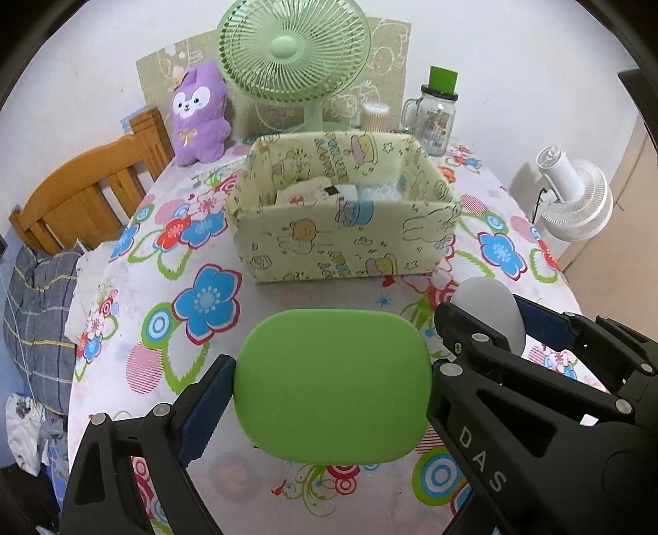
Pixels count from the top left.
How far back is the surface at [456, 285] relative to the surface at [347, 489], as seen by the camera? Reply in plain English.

The additional distance from the camera to the surface at [456, 285], beyond the surface at [347, 489], is 10.4 cm.

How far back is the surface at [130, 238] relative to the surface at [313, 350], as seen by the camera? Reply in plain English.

The additional distance from the camera to the surface at [130, 238], beyond the surface at [313, 350], is 20.3 cm.

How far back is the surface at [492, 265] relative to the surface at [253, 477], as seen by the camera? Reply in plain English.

The additional distance from the camera to the surface at [492, 265], beyond the surface at [253, 477], is 11.7 cm.

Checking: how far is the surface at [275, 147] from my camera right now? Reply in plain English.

The distance between the lens and the surface at [275, 147] is 26.7 cm.

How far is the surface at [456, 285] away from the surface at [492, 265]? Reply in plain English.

Between the surface at [456, 285] and the surface at [492, 265], the distance is 7.1 cm.

